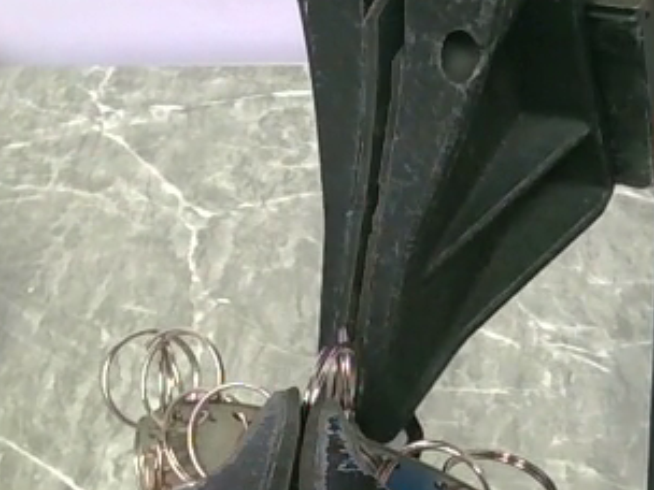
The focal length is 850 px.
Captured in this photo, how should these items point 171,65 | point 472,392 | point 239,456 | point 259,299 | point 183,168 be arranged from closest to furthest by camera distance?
point 239,456 < point 472,392 < point 259,299 < point 183,168 < point 171,65

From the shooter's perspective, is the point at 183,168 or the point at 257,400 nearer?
the point at 257,400

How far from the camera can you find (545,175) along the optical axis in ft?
0.610

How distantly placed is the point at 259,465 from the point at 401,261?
0.060 m

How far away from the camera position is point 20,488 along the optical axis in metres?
0.504

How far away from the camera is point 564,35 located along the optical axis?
0.509ft

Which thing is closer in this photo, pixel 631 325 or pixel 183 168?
pixel 631 325

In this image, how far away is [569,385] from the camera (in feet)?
1.573

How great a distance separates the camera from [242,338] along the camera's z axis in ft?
1.808

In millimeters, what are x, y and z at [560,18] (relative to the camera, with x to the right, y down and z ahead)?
(42, -40, 152)

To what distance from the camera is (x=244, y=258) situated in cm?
60.0

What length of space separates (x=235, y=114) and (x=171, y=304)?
20.0cm

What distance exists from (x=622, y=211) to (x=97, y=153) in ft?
1.384

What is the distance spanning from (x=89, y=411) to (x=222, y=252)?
0.147 meters

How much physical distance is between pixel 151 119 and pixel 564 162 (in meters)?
0.593

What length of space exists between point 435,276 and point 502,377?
344 millimetres

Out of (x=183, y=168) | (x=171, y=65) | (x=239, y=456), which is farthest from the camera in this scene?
(x=171, y=65)

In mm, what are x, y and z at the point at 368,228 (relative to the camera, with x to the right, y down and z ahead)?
(8, -3, 162)

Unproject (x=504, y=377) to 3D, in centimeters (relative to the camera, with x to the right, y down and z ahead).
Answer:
(10.5, 7.8, 49.1)

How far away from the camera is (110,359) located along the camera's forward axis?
56.0 cm

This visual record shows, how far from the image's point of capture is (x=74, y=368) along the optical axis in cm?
56.2

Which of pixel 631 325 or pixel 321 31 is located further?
pixel 631 325

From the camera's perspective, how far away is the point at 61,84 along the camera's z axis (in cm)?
79.8
